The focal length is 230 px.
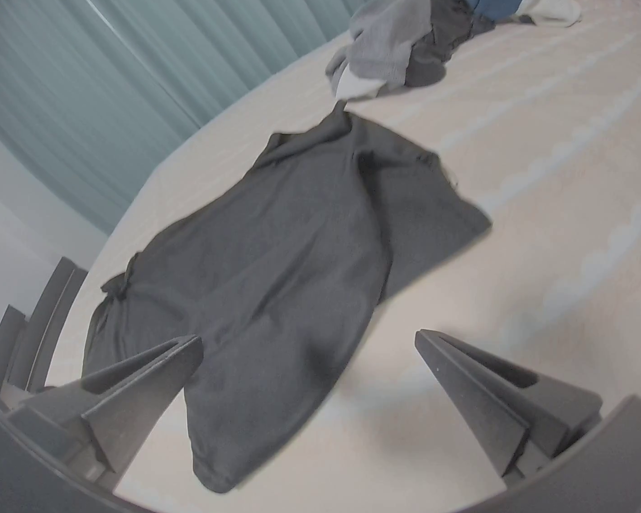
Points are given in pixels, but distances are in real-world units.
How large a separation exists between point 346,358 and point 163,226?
459 millimetres

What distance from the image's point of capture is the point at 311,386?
132 mm

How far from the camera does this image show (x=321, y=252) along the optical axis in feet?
0.597

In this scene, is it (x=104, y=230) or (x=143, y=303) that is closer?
(x=143, y=303)

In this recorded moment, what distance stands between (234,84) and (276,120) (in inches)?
43.72

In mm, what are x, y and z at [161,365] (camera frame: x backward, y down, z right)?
(-63, 37, -50)

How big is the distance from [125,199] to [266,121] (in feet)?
6.235

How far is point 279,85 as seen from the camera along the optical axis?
646mm

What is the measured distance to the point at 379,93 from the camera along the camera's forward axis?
282 millimetres

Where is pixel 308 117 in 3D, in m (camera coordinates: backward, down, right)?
(-0.350, -0.232, -0.018)

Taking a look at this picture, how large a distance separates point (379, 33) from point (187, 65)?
1419 mm

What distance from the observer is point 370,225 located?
170 millimetres

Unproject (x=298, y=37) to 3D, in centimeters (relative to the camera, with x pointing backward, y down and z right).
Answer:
(-98.1, -123.8, -10.8)

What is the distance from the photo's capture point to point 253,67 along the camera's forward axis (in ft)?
3.506

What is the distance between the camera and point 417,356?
11.6cm

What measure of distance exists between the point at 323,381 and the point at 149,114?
178.4 centimetres

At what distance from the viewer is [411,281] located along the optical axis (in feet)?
0.457

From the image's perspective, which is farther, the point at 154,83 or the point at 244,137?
the point at 154,83

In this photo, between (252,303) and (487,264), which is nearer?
(487,264)

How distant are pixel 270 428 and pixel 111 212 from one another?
2443mm

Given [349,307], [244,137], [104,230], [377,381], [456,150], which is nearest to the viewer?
[377,381]

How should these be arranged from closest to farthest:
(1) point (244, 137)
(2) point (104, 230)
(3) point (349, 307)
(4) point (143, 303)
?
1. (3) point (349, 307)
2. (4) point (143, 303)
3. (1) point (244, 137)
4. (2) point (104, 230)

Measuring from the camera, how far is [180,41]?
0.843 m
